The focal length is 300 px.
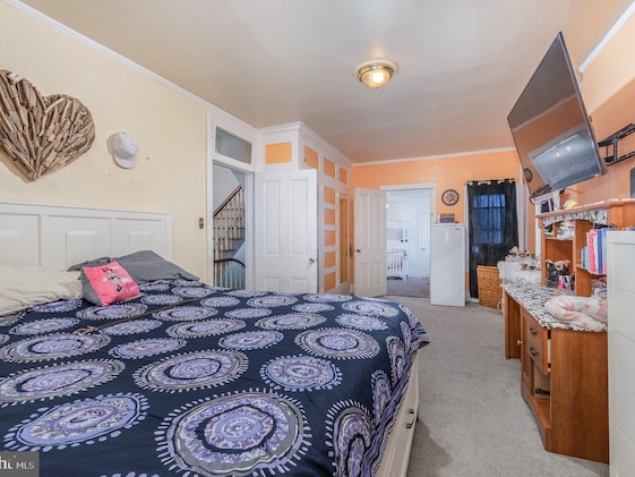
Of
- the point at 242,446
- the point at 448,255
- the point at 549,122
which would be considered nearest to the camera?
the point at 242,446

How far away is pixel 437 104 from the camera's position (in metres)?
3.12

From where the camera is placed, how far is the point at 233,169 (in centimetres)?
368

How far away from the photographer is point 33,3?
186cm

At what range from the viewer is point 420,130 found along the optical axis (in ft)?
12.8

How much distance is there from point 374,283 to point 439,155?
252cm

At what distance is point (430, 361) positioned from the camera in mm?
2667

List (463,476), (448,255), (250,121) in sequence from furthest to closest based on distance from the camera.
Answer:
(448,255) > (250,121) > (463,476)

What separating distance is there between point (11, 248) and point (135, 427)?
6.10 ft

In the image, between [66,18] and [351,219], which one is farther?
[351,219]

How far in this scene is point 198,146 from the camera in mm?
3073

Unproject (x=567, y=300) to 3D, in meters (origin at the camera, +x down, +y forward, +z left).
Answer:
(0.33, 1.56, -1.34)

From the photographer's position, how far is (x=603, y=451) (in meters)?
1.49

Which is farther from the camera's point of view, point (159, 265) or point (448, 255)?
point (448, 255)

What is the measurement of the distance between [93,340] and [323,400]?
0.92 m

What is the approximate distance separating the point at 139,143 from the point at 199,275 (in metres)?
1.35

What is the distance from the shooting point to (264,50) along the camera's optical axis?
7.38 ft

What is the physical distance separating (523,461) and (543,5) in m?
2.58

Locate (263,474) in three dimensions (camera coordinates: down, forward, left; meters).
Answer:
(0.39, 0.49, 0.09)

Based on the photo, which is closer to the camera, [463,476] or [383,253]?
[463,476]

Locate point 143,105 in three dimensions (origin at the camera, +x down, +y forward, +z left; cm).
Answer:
(-112, 255, 147)

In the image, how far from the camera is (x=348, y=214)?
219 inches

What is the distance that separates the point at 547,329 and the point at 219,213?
3.94 m
